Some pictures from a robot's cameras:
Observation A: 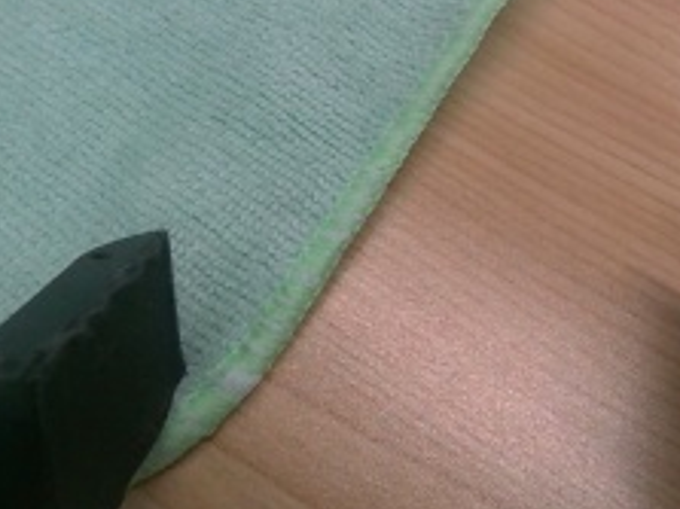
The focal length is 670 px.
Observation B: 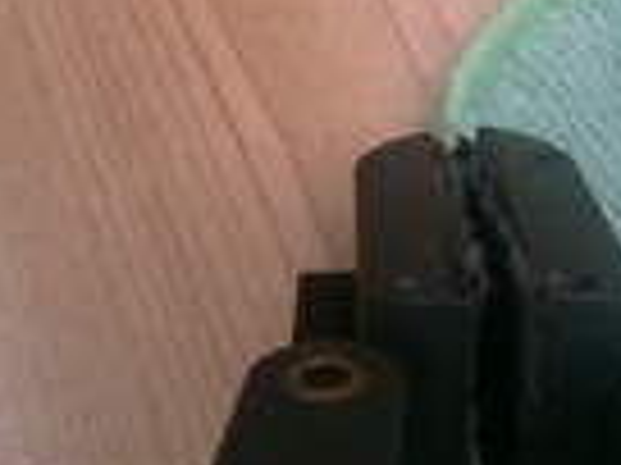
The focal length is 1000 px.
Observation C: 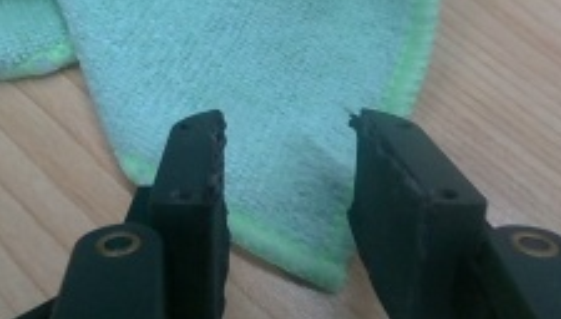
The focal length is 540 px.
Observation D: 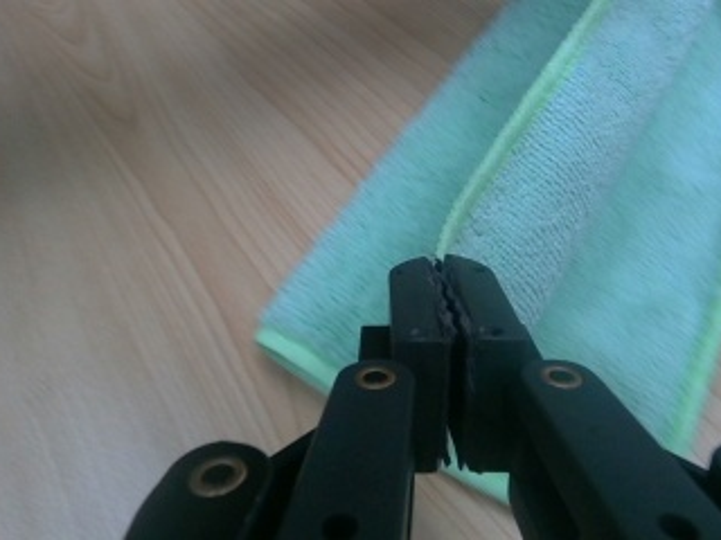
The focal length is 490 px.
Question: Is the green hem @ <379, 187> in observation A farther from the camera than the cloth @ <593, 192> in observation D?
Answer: no

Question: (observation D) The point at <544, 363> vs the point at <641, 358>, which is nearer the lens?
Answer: the point at <544, 363>

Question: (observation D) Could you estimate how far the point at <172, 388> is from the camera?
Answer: 16.2 centimetres

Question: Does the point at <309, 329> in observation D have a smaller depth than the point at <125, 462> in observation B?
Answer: no

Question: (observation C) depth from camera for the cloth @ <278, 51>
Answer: 12.2 centimetres

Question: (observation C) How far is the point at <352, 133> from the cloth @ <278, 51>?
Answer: 2.7 centimetres

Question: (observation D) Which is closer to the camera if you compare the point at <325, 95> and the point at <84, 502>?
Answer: the point at <84, 502>

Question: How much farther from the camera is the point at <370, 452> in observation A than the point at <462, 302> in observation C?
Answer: 2.3 centimetres

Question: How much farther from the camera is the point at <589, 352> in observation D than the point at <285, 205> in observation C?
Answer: 4.4 centimetres

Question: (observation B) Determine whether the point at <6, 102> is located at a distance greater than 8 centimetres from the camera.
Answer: yes

